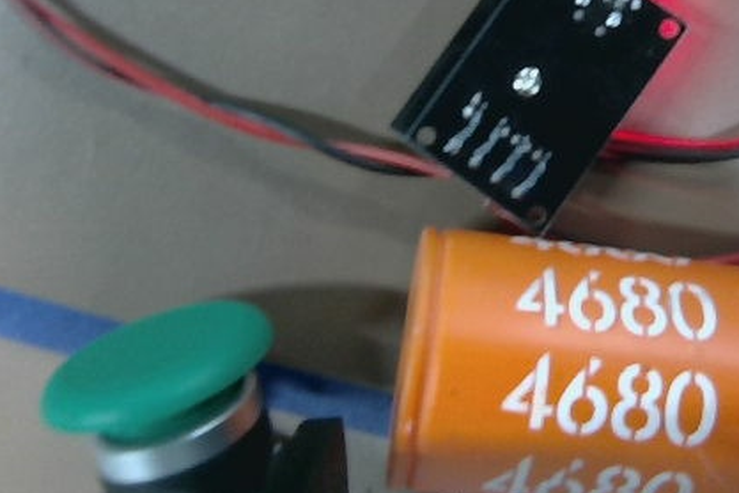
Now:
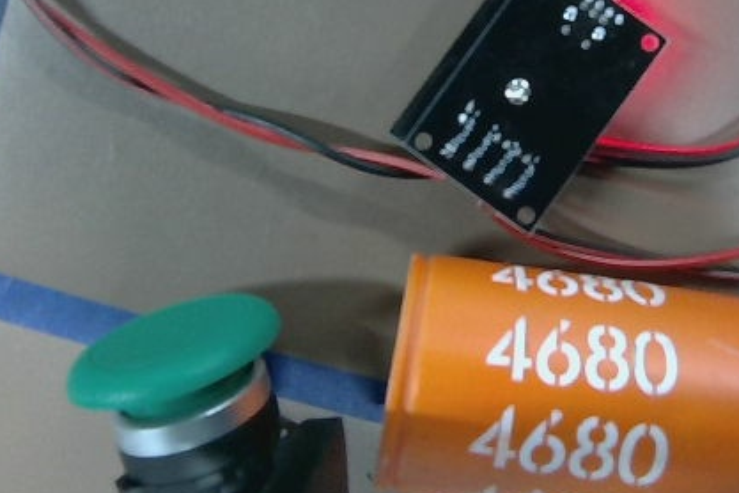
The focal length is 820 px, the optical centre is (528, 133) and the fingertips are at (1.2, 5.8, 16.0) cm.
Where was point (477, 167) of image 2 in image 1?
[485, 164]
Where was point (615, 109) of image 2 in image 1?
[632, 100]
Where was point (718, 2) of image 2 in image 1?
out of view
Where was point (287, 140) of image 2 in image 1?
[280, 136]
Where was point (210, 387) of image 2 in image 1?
[196, 406]
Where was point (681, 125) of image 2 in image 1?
[700, 116]
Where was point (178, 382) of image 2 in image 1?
[162, 400]
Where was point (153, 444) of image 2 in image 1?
[135, 468]
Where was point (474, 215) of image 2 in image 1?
[480, 215]
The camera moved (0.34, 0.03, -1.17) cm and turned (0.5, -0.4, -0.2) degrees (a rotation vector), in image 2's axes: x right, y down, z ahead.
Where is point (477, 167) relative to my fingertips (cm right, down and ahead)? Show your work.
Match in image 1: (485, 164)
Lens distortion: small
With the camera's turn undone = (485, 164) rotated by (-0.5, 0.4, 0.2) degrees = (491, 171)
Disparity in x = 491 - 477 = 14 px
Pixels from centre = 491 - 528 = -37 px
Depth = (focal length × move right - pixels from centre × move ahead) / disparity = (820 × 0.34 - (-37) × (-1.17)) / 14 = (278.8 - 43.29) / 14 = 235.51 / 14 = 16.8 cm
Right of the camera = (x - centre x) × depth / focal length = (477 - 528) × 16.8 / 820 = -1.0 cm
Down from the camera = (y - centre y) × depth / focal length = (167 - 133) × 16.8 / 820 = 0.7 cm
From the fingertips = (right, down, depth) - fingertips = (-1.0, 0.7, 16.8) - (1.2, 5.8, 16.0) = (-2.2, -5.1, 0.8) cm
If I closed now, would that point be between the fingertips? no
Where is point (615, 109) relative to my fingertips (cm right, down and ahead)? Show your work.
Match in image 1: (632, 100)
Lens distortion: small
With the camera's turn undone = (632, 100) rotated by (-0.5, 0.4, 0.2) degrees = (638, 108)
Disparity in x = 638 - 615 = 23 px
Pixels from centre = 638 - 528 = 110 px
Depth = (focal length × move right - pixels from centre × move ahead) / disparity = (820 × 0.34 - 110 × (-1.17)) / 23 = (278.8 - (-128.7)) / 23 = 407.5 / 23 = 17.7 cm
Right of the camera = (x - centre x) × depth / focal length = (615 - 528) × 17.7 / 820 = 1.9 cm
Down from the camera = (y - centre y) × depth / focal length = (109 - 133) × 17.7 / 820 = -0.5 cm
From the fingertips = (right, down, depth) - fingertips = (1.9, -0.5, 17.7) - (1.2, 5.8, 16.0) = (0.7, -6.3, 1.7) cm
If I closed now, would that point be between the fingertips? no
